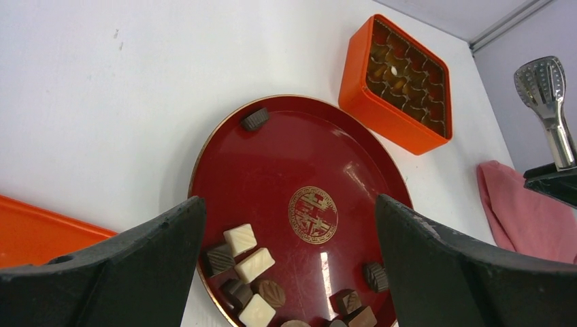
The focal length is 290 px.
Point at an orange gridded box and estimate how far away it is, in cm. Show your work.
Location: (395, 92)
Edge pixels: (347, 51), (451, 126)
Span in the image = √((451 - 347)² + (126 - 51)²) = 128 px
Physical span ≈ 20.8 cm
Distance from the camera = focal length · physical span / span in the image = 290 · 20.8 / 128 = 47.1 cm
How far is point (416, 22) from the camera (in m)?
0.67
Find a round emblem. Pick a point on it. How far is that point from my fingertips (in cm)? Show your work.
Where the fingertips would meet: at (289, 201), depth ≈ 14.9 cm
Round emblem: at (313, 214), depth ≈ 35.3 cm
Forward = object depth - fingertip depth = 35.3 - 14.9 = 20.4 cm
Right of the fingertips ≈ 2.6 cm
Down from the fingertips ≈ 4.2 cm
Distance = √(forward² + right² + down²) = √(20.4² + 2.6² + 4.2²) = 21.0 cm
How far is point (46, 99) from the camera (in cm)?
26.5
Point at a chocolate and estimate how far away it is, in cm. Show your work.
Location: (237, 291)
Edge pixels: (226, 282), (247, 302)
Span in the image = √((247 - 226)² + (302 - 282)²) = 29 px
Physical span ≈ 2.6 cm
Distance from the camera = focal length · physical span / span in the image = 290 · 2.6 / 29 = 26.0 cm
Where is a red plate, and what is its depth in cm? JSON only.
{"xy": [291, 177], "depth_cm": 35.7}
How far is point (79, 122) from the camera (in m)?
0.27
